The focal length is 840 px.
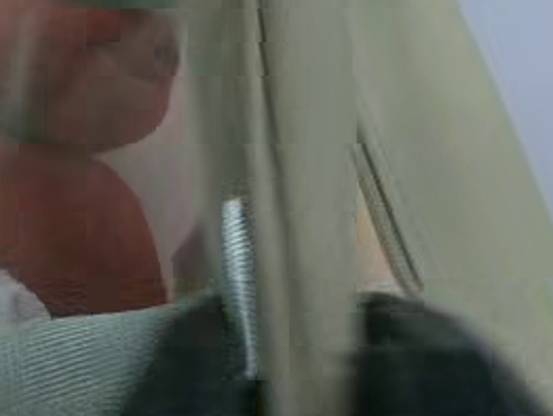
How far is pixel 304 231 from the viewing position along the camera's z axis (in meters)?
0.086

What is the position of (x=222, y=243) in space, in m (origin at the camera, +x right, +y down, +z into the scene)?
(-0.006, 0.004, 0.088)

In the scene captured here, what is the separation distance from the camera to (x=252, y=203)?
0.286 ft

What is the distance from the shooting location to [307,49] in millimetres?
95

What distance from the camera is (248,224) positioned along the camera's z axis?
8.7 cm

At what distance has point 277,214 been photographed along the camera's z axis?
0.086 metres

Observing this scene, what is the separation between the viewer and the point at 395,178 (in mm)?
148

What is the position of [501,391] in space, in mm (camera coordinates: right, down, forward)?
(19, 16, 73)

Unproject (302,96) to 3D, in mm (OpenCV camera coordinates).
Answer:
(3, -12, 92)

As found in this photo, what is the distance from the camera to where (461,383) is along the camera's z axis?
0.073 meters

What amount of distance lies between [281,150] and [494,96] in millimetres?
101

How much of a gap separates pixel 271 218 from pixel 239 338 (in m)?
0.013

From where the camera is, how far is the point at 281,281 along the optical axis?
83 mm

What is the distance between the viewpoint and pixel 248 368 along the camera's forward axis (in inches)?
3.06
